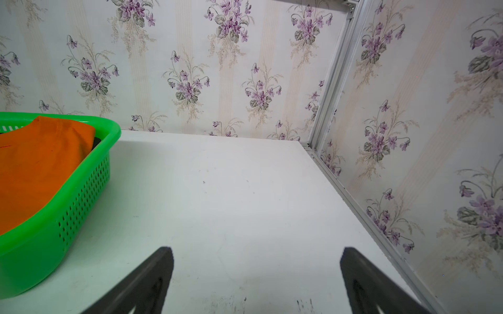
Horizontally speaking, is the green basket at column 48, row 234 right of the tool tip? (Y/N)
N.

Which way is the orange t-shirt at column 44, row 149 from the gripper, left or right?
left

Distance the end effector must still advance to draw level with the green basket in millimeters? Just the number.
63

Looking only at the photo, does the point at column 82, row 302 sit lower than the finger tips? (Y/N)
Y.

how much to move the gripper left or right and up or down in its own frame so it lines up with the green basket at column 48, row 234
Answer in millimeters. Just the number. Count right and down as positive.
-212, 60

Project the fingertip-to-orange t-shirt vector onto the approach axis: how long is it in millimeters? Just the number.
176

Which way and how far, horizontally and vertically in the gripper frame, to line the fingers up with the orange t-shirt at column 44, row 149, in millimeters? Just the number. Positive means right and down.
-317, 23

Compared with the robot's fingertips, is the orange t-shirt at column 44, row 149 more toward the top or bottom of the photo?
Top.

